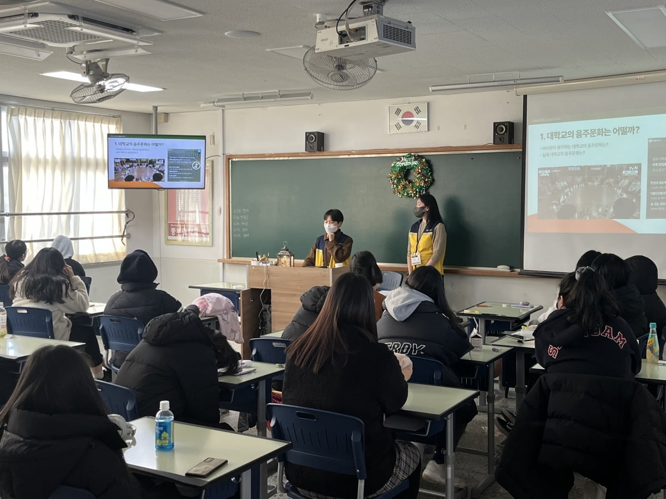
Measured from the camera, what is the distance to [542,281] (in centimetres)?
734

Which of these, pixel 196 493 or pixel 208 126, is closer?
pixel 196 493

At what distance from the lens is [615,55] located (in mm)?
5715

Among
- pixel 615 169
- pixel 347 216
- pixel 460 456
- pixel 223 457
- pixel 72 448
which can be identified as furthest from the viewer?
pixel 347 216

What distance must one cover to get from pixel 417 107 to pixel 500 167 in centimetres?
121

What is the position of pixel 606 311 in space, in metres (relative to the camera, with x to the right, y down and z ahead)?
(1.26, 0.28, 3.23)

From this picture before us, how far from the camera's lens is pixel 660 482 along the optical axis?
2732mm

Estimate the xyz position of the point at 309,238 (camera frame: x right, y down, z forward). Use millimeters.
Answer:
(-289, -136, 8789)

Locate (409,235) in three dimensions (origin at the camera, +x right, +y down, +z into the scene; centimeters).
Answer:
(85, -15, 779)

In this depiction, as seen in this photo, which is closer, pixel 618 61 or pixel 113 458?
pixel 113 458

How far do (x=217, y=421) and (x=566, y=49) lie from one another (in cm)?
403

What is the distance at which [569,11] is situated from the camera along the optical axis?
4395 mm

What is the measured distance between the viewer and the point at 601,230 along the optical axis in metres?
6.84

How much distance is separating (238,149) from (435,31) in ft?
15.9

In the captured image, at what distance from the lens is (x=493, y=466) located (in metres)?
4.11

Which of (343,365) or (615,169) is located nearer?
(343,365)

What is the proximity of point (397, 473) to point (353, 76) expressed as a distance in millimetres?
2489

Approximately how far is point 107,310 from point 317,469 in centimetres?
274

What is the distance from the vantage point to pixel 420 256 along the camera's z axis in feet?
24.9

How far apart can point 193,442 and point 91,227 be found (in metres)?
7.30

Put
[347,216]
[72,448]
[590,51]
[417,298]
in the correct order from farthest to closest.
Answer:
1. [347,216]
2. [590,51]
3. [417,298]
4. [72,448]

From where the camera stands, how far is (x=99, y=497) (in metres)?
2.06

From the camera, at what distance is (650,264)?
5066 mm
